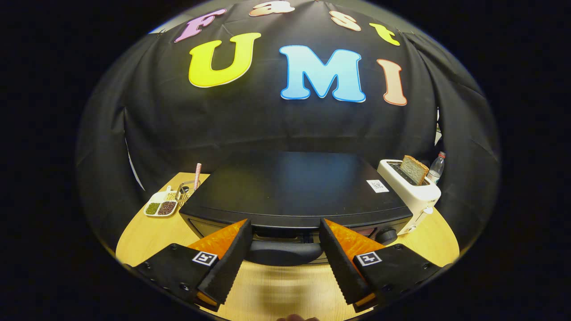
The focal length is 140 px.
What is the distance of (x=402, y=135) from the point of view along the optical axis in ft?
1.845

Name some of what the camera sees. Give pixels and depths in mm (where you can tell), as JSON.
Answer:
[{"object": "striped straw", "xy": [196, 176]}, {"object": "control knob", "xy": [386, 235], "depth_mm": 132}, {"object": "black toaster oven", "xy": [294, 187], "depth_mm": 193}, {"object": "wooden table", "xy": [285, 290]}, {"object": "dark door handle", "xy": [284, 253]}, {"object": "white toaster", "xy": [412, 191]}]

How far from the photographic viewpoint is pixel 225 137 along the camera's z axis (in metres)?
0.506

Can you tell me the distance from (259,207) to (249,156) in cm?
17.1

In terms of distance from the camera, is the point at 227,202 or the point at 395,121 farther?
the point at 395,121

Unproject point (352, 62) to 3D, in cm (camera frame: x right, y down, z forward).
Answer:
(26.6, -48.8, 41.4)

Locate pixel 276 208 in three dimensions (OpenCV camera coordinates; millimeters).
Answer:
(-14, 59, 153)

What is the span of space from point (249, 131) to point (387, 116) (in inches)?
24.31

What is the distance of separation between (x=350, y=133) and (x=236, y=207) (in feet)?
1.773

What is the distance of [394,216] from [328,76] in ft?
1.825

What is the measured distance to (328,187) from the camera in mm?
193

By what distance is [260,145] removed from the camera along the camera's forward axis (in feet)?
1.759

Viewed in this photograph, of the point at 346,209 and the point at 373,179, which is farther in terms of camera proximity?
the point at 373,179

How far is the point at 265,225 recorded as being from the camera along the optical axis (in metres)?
0.129

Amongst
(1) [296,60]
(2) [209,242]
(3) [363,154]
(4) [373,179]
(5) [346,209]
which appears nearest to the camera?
(2) [209,242]

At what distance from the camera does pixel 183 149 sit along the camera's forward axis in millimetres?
497

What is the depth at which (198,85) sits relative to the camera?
1.297ft

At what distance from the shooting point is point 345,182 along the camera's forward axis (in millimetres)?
205
